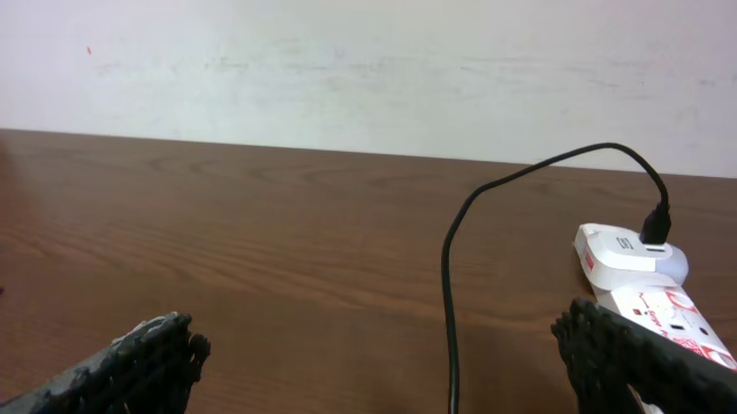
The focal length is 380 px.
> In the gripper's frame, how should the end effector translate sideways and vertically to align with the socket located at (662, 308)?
right by 22.7 cm / down by 11.9 cm
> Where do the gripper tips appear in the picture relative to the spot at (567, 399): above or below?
above
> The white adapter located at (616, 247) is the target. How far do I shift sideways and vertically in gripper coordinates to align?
right by 20.2 cm / down by 8.5 cm
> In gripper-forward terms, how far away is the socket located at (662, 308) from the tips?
approx. 15.5 cm
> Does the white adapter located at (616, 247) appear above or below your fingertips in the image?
above
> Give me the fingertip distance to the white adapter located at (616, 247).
approx. 28.9 cm
